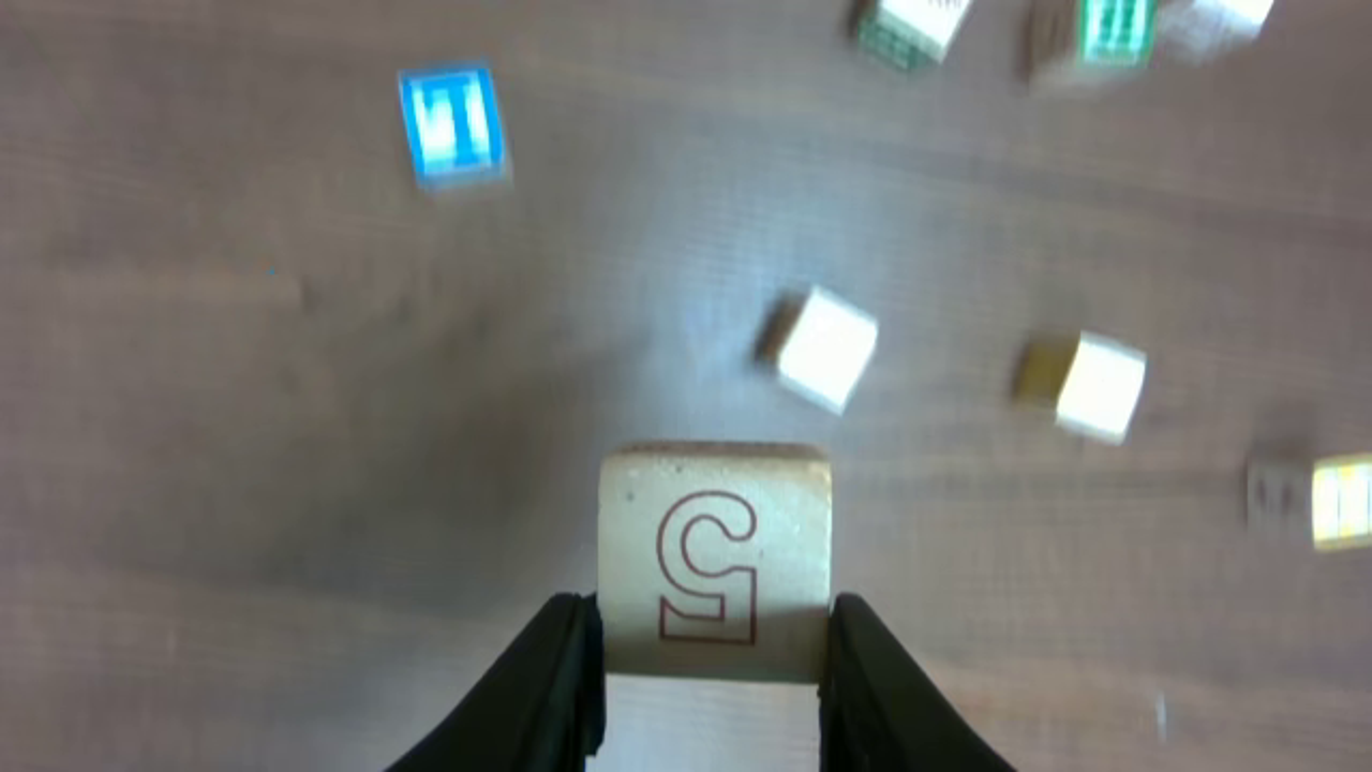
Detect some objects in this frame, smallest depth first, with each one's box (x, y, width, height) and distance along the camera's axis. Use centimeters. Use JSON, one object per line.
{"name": "blue block", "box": [399, 64, 107, 123], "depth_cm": 23.5}
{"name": "white block", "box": [774, 287, 105, 127], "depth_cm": 26.4}
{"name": "white block", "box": [1057, 335, 90, 109], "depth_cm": 27.8}
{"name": "white block", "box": [1248, 455, 124, 96], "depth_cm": 29.4}

